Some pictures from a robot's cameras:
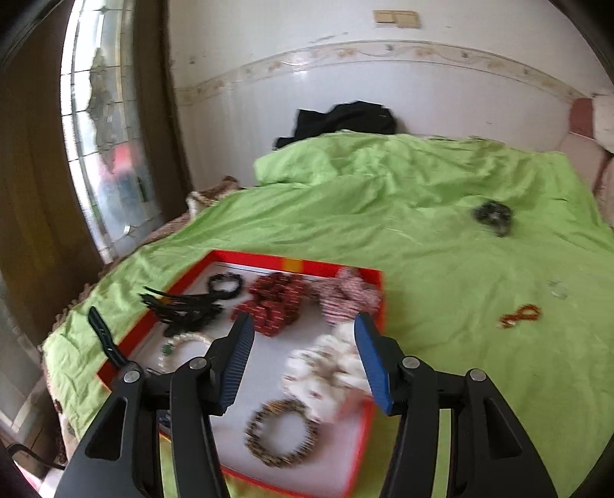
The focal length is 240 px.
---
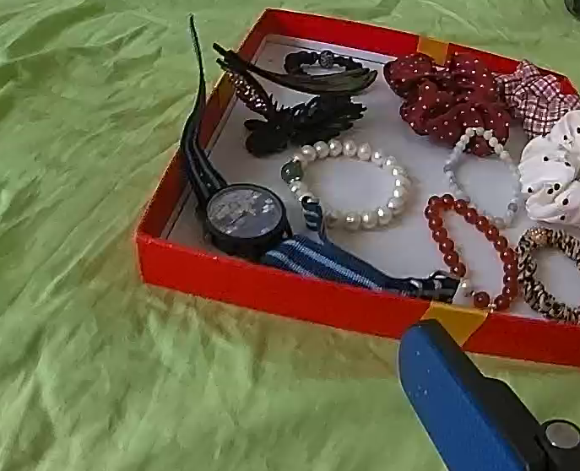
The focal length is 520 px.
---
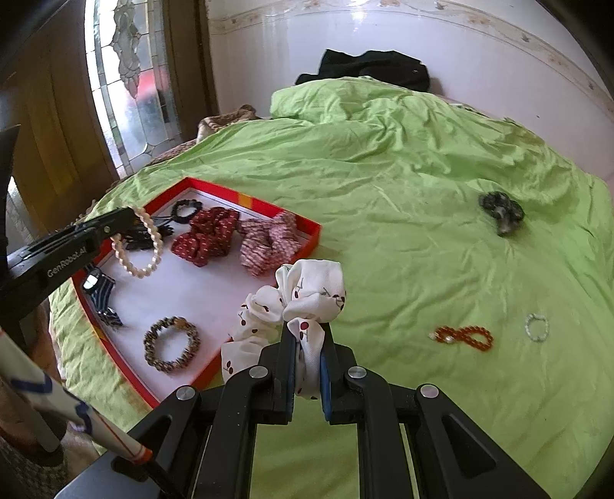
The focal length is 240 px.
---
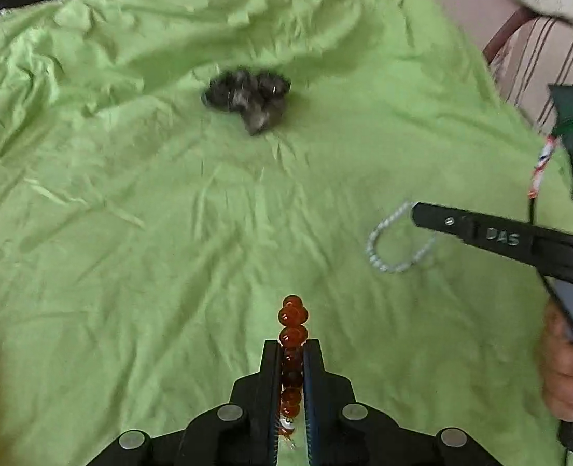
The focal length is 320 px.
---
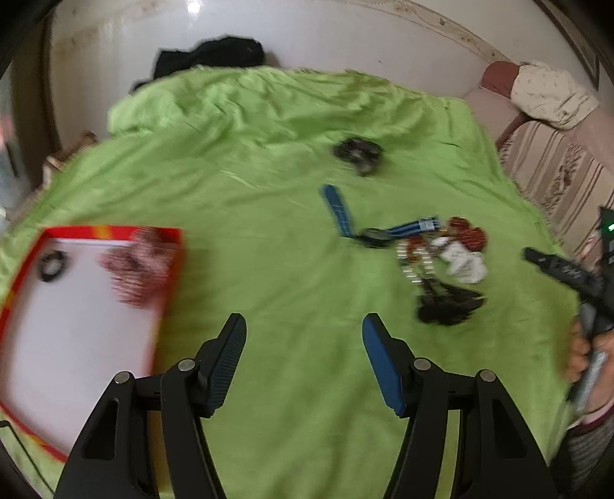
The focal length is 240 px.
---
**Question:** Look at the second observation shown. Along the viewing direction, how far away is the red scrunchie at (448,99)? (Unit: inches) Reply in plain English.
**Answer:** It's 12.2 inches away.

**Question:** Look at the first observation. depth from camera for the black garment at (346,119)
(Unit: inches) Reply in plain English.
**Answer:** It's roughly 26.2 inches from the lens.

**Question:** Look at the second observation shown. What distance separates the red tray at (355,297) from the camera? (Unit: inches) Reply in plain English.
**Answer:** The camera is 7.9 inches from the red tray at (355,297).

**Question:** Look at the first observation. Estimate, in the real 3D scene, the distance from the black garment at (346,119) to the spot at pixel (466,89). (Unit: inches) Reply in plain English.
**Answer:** 20.5 inches or so.

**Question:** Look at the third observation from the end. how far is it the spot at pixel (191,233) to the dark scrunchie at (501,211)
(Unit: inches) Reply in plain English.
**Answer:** Approximately 19.5 inches.

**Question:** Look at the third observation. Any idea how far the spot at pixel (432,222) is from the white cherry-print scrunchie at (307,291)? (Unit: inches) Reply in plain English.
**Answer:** Estimated: 12.3 inches.

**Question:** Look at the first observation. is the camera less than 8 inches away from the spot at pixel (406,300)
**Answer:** no

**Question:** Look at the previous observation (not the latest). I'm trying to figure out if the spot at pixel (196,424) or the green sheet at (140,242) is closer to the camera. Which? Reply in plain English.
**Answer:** Pretty sure it's the spot at pixel (196,424).

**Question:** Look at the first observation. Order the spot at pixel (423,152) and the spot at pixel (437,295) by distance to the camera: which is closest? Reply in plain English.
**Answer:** Pretty sure it's the spot at pixel (437,295).

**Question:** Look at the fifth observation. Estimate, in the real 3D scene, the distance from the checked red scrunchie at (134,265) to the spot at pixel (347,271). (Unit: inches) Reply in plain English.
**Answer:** I'd say 9.1 inches.

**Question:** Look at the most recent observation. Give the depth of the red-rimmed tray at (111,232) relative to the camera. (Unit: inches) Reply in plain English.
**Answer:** About 8.7 inches from the camera.

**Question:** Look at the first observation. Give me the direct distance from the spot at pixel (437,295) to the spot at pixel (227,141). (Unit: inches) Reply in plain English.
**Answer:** Around 43.0 inches, point to point.

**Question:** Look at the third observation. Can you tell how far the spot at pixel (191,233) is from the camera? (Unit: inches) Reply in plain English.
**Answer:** Looks like 10.4 inches.

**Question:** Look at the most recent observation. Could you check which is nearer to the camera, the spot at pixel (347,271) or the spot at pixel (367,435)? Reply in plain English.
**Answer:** Should be the spot at pixel (367,435).

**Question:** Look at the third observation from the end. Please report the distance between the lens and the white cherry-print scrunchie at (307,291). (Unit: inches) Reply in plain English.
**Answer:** Its depth is about 4.3 inches.

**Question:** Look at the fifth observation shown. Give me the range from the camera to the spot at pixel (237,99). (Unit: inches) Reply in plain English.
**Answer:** Roughly 17.0 inches.

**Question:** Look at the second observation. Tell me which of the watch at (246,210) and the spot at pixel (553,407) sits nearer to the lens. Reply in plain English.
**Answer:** Looks like the spot at pixel (553,407).

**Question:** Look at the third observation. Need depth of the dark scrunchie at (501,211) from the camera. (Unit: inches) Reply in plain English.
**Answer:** The dark scrunchie at (501,211) sits about 11.9 inches away.

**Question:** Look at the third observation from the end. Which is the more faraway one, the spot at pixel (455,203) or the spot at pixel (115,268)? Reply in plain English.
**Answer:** The more distant is the spot at pixel (455,203).

